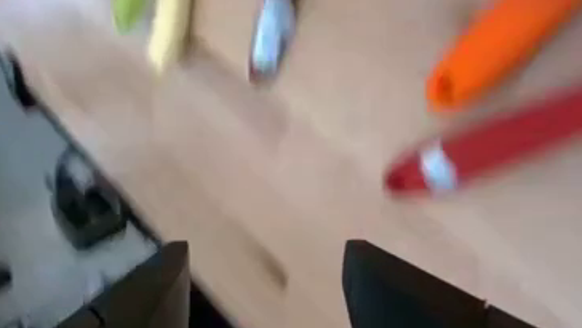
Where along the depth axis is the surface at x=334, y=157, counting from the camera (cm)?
23.0
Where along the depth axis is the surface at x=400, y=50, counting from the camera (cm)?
18.7
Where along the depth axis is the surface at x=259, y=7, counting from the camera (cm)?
22.6
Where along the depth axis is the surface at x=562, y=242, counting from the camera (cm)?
17.4
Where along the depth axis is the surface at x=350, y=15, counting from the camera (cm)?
19.5
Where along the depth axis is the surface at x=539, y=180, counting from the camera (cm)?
17.1
